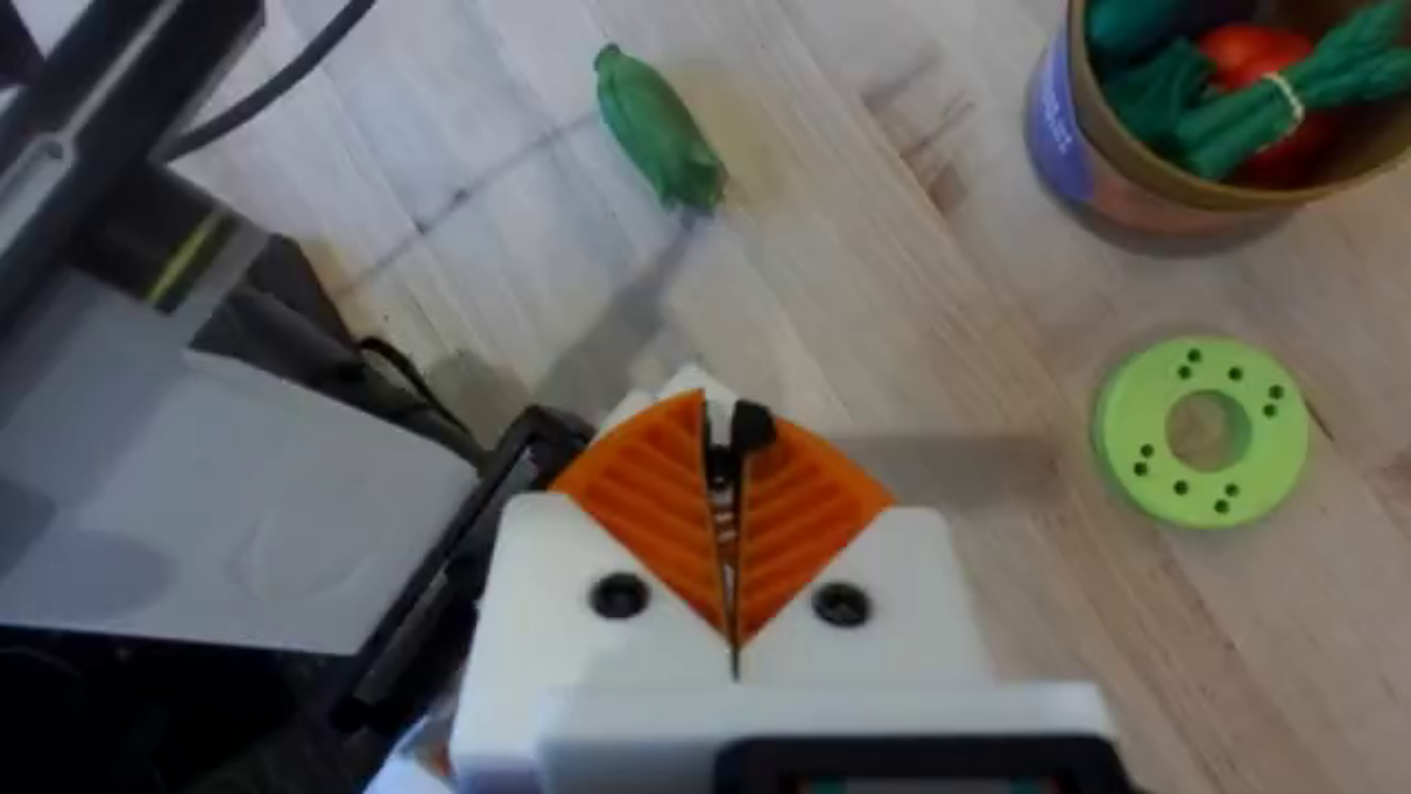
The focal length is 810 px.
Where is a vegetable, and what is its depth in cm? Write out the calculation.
Location: (660, 129)
Endpoints: (600, 50), (711, 210)
Span in the image = √((711 - 600)² + (210 - 50)²) = 195 px
True span ≈ 9.4 cm
Distance from the camera = focal length · true span / span in the image = 810 · 9.4 / 195 = 39.0 cm
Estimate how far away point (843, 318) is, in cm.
40.2
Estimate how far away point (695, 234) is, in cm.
41.1
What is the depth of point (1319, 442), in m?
0.377
